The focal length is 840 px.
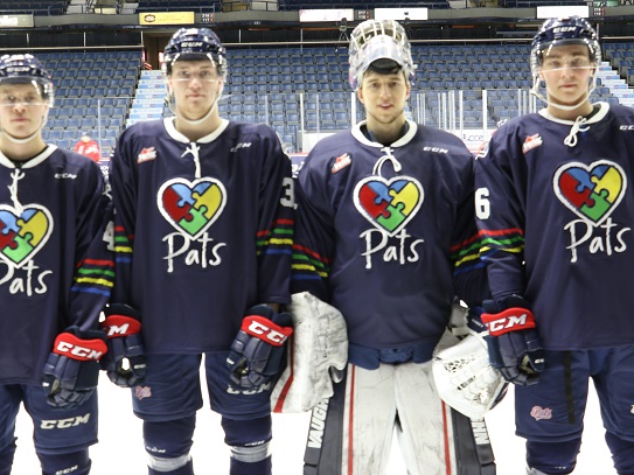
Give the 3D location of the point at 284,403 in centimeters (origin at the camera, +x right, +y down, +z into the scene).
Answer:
(-10, 48, 244)

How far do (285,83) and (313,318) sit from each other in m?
15.5

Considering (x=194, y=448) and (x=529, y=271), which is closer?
(x=529, y=271)

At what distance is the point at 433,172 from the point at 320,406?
747 mm

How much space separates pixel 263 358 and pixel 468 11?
18.9 m

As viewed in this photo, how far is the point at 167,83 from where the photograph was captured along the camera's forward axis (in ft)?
8.20

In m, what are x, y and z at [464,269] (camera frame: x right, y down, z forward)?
(0.42, 0.09, 2.41)

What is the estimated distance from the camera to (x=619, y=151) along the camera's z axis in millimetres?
2283

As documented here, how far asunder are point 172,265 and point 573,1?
64.0ft

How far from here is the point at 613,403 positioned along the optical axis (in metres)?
2.31

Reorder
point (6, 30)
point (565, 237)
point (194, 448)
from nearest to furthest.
point (565, 237)
point (194, 448)
point (6, 30)

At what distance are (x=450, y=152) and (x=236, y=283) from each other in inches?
28.4

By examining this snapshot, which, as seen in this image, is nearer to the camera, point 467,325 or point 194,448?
point 467,325

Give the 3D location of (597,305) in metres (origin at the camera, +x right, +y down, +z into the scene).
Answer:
(0.75, 0.18, 2.26)

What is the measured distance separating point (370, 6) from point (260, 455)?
60.7ft

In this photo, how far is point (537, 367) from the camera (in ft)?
7.41

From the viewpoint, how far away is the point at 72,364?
7.43 ft

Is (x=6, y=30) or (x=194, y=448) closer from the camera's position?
(x=194, y=448)

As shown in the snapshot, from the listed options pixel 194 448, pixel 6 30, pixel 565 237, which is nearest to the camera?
pixel 565 237

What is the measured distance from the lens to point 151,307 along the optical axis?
2404 millimetres

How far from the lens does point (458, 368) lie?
2273mm

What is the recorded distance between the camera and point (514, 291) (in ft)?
7.45

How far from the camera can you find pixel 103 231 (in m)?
2.39
